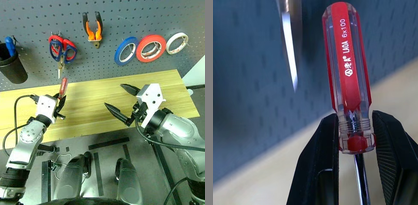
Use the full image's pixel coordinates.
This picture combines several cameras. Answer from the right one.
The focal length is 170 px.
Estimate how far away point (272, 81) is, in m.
0.19
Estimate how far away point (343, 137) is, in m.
0.09
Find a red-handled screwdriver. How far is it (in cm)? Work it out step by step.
Location: (347, 81)
Edge pixels: (332, 106), (371, 100)
Span in pixels = √((371 - 332)² + (106 - 100)²) = 39 px
Actual span ≈ 2.3 cm
Distance = focal length × actual span / span in pixels = 170 × 2.3 / 39 = 10.0 cm
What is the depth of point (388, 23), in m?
0.24
